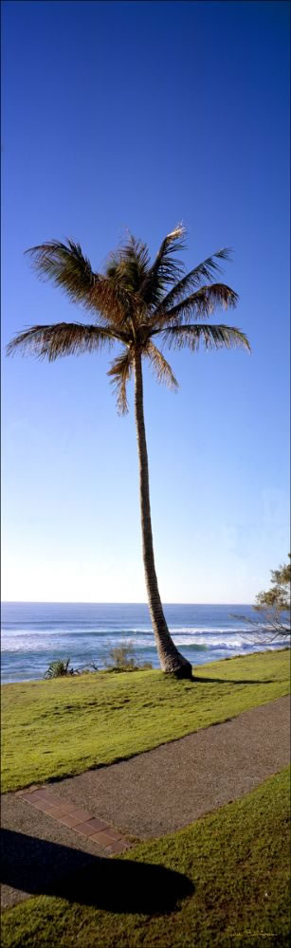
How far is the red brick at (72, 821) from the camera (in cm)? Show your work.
Edges: (60, 816), (88, 823)
True size: about 25.0 cm
Size in pixels = sqrt((88 - 60)^2 + (823 - 816)^2) = 29 px
Focal length: about 520 px
Distance = focal length * true size / size in pixels = 520 * 25.0 / 29 = 448.3 cm
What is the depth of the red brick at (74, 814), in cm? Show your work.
Edges: (61, 805), (90, 819)
True size: about 28.9 cm
Size in pixels = sqrt((90 - 61)^2 + (819 - 805)^2) = 32 px
Distance = focal length * true size / size in pixels = 520 * 28.9 / 32 = 469.6 cm
